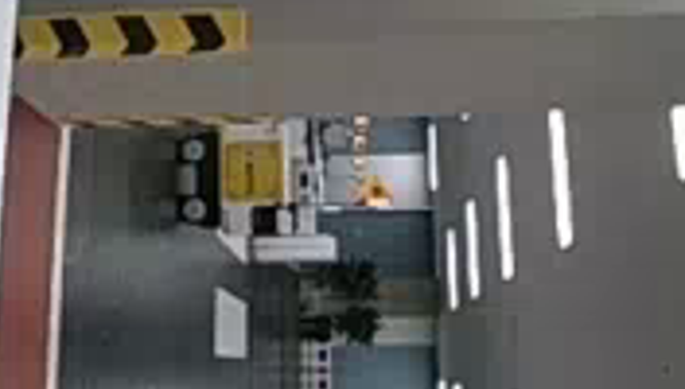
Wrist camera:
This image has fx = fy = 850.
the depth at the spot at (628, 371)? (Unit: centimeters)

525.5cm

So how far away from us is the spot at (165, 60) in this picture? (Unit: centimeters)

234.4cm

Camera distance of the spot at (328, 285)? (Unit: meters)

10.503m

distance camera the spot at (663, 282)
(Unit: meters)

4.638m

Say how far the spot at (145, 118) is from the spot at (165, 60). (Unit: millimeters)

604mm

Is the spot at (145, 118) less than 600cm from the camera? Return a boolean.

true

